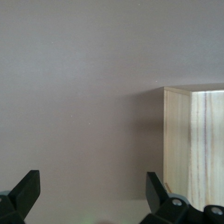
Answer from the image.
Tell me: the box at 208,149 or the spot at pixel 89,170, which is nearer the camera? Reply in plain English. The nearer one is the box at 208,149.
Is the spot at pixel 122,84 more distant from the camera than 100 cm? No
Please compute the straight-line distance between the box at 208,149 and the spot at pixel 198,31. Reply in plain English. About 36.4 cm, straight-line.
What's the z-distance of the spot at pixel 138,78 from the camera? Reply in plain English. Around 58.1 cm.
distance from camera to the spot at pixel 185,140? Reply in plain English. Looks like 42.8 cm.
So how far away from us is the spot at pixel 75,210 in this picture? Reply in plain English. Depth: 66.3 cm.
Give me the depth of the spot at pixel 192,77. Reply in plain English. Maybe 58.1 cm.
